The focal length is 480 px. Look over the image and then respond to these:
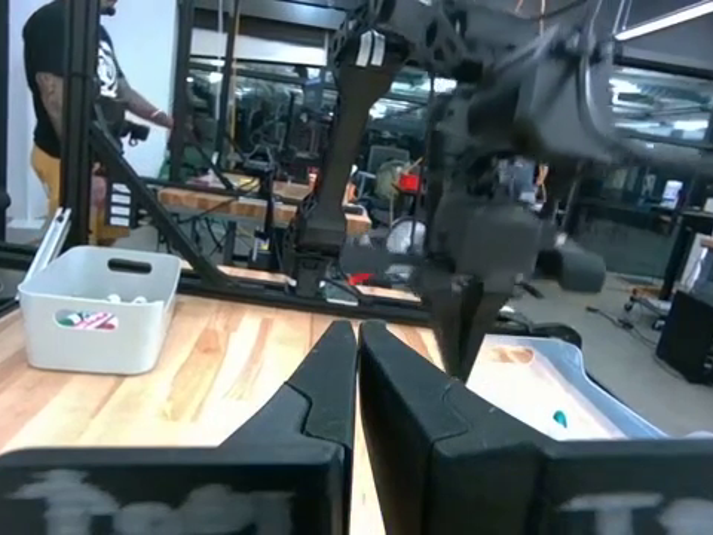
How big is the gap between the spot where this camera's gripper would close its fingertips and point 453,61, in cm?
28.6

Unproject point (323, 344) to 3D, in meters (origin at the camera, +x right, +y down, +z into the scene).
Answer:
(-0.007, 0.015, 0.093)

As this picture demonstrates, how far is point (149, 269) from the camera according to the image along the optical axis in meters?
0.627

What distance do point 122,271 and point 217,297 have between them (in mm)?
156

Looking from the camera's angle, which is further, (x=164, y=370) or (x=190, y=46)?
(x=190, y=46)

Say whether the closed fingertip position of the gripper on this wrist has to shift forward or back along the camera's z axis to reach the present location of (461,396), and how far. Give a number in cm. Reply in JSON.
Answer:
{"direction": "back", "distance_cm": 3.6}

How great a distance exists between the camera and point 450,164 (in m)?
0.342

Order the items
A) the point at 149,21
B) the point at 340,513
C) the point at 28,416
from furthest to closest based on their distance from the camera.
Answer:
the point at 149,21, the point at 28,416, the point at 340,513

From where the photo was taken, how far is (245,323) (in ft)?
2.190

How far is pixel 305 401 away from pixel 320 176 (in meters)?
0.631

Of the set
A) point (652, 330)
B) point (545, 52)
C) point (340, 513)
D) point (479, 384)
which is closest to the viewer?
point (340, 513)

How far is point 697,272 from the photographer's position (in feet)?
12.134

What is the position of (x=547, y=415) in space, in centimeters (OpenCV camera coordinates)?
(21.3, 16.6, 56.2)

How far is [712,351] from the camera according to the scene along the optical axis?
120.87 inches

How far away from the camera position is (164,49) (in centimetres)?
357.8

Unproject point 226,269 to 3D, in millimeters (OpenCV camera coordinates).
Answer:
(-229, 4, 839)

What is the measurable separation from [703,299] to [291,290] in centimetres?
330.6

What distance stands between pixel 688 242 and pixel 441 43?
4320 millimetres

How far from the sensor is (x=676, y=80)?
4.486 metres

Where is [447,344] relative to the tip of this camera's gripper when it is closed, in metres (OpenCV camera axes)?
(0.064, 0.038, 0.252)

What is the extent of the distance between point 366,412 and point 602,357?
11.723 feet

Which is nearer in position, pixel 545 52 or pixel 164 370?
pixel 545 52

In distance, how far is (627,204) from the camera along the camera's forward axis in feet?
15.132

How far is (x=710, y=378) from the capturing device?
10.218ft

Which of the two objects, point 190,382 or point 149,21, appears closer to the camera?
point 190,382

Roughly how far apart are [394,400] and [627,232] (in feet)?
17.085

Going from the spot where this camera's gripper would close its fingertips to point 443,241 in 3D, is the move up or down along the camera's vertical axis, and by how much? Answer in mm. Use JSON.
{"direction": "up", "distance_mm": 36}
